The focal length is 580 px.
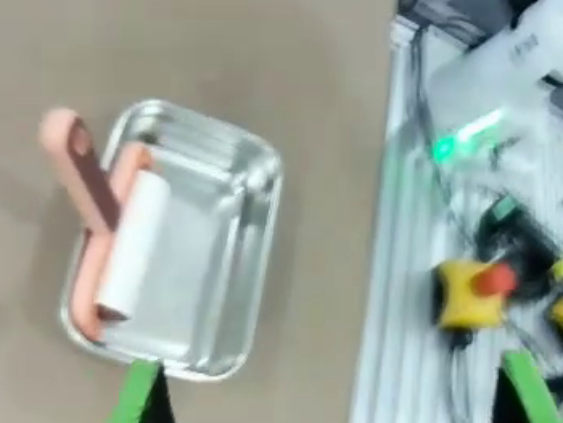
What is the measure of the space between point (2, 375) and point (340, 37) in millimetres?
451

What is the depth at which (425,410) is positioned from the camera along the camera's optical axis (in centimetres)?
66.1

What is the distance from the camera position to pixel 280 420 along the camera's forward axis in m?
0.430

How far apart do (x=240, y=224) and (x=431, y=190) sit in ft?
1.314

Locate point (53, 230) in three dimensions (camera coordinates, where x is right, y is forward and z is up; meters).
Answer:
(-0.166, 0.405, -0.014)

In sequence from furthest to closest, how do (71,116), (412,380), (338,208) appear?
(412,380) → (338,208) → (71,116)

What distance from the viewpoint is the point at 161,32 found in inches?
19.65

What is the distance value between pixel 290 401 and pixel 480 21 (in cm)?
198.3

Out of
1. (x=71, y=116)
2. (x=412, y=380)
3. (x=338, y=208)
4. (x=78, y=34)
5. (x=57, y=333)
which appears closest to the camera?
(x=71, y=116)

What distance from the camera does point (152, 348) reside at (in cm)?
40.5

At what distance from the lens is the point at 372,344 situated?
0.663 metres

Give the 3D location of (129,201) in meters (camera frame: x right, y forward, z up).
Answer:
(-0.101, 0.380, 0.006)

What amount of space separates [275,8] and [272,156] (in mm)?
205

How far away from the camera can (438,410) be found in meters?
0.667

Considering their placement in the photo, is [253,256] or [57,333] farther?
[253,256]

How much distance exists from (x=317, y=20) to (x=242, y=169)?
21.5cm

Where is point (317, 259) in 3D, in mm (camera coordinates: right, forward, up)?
(30, 493, -41)

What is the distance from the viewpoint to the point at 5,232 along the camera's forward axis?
38.8 centimetres

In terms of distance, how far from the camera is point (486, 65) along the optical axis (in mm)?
740

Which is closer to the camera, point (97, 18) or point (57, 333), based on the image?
point (57, 333)

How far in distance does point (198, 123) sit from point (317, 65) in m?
0.186

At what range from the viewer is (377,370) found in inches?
25.72

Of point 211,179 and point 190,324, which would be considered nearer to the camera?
point 190,324
